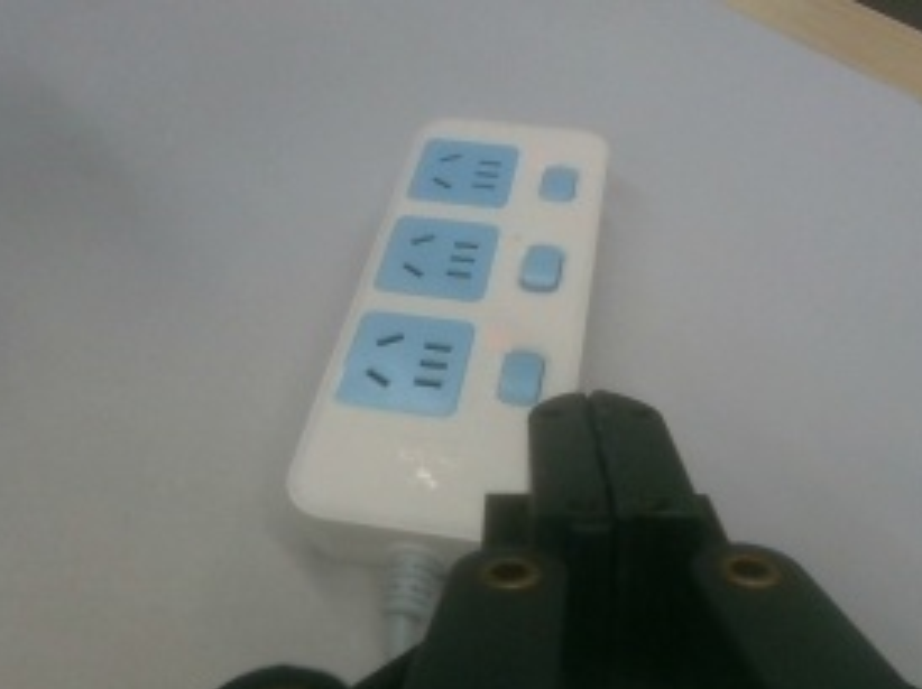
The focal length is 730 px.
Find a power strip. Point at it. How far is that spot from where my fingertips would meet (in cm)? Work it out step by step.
Where the fingertips would meet: at (581, 445), depth ≈ 11.2 cm
Power strip: at (459, 351), depth ≈ 21.1 cm
Forward = object depth − fingertip depth = 21.1 − 11.2 = 9.9 cm
Right of the fingertips ≈ -2.7 cm
Down from the fingertips ≈ -2.1 cm
Total distance = √(forward² + right² + down²) = √(9.9² + (-2.7)² + (-2.1)²) = 10.5 cm
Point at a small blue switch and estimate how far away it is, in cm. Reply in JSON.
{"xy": [523, 374], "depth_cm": 20.7}
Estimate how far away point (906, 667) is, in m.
0.192
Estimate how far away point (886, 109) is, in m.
0.329
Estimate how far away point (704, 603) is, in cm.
6.9
